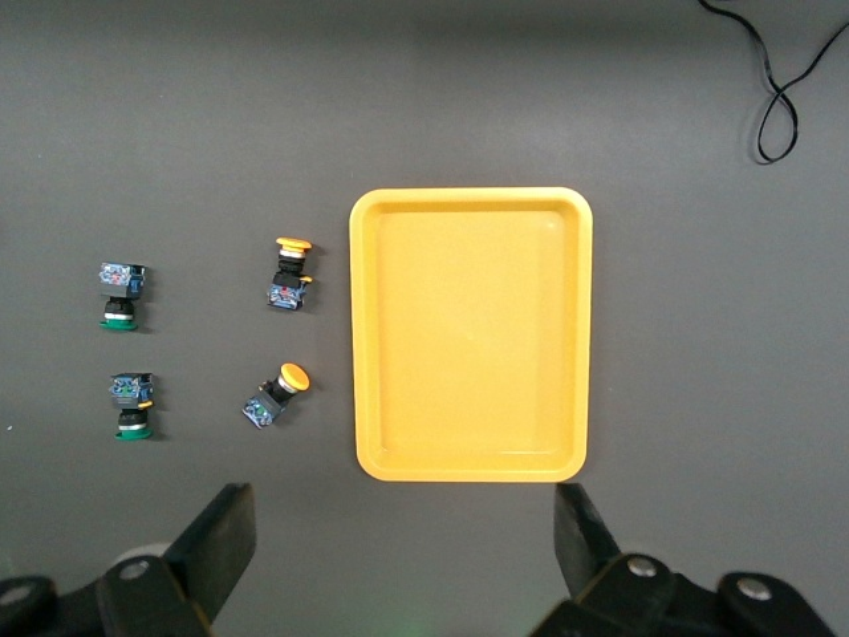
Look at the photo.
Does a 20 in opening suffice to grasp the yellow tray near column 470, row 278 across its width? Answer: yes
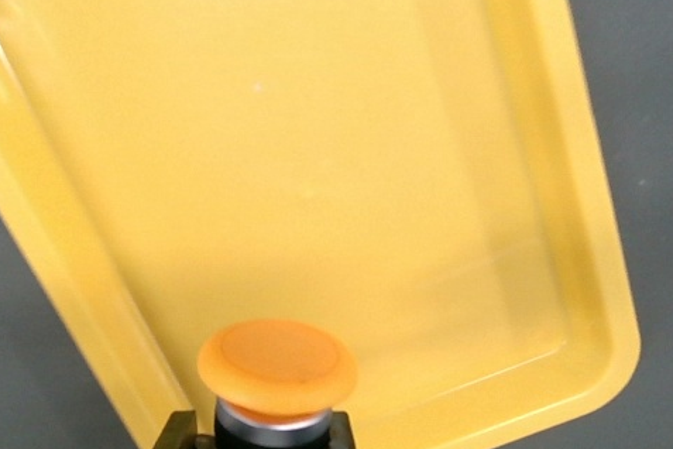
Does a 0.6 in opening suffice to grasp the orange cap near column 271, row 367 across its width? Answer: no
